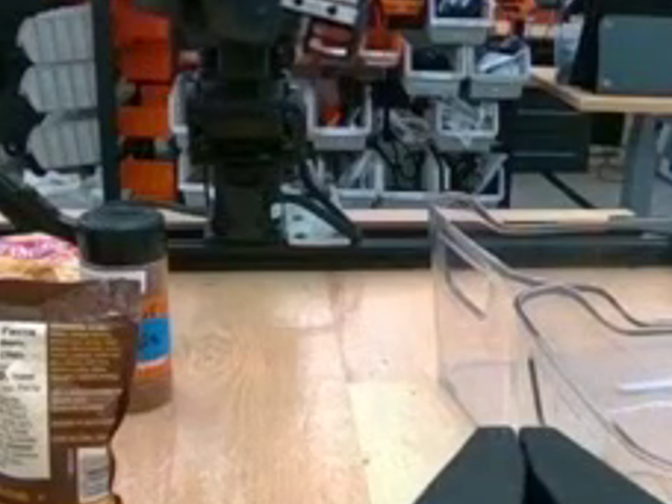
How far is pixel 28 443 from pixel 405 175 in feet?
6.86

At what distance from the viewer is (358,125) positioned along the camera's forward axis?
2334mm

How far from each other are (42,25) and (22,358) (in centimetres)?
253.1

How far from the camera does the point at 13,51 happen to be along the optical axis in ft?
9.16

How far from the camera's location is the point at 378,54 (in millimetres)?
2296

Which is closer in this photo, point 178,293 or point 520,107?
point 178,293

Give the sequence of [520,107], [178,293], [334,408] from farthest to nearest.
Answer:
[520,107] > [178,293] > [334,408]

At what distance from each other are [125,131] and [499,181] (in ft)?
3.54

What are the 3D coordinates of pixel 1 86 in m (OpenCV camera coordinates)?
(-0.948, -0.468, 2.834)

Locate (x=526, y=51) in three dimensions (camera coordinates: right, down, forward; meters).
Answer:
(0.477, -0.497, 2.362)

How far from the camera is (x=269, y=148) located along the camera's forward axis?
0.74 meters

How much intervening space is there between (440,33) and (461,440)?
188.6 cm

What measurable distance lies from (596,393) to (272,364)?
8.32 inches

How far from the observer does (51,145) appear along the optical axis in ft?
9.27

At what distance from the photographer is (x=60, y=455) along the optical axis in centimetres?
37.0

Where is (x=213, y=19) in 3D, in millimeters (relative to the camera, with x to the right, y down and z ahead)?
(-68, -132, 556)

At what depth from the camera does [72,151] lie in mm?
2828

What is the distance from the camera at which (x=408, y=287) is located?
72.5 centimetres

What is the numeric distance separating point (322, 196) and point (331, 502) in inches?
16.12

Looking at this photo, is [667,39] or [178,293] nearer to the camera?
[178,293]

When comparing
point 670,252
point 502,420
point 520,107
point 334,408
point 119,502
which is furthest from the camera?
point 520,107

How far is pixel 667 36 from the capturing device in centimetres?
229.1

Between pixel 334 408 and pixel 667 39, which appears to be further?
pixel 667 39
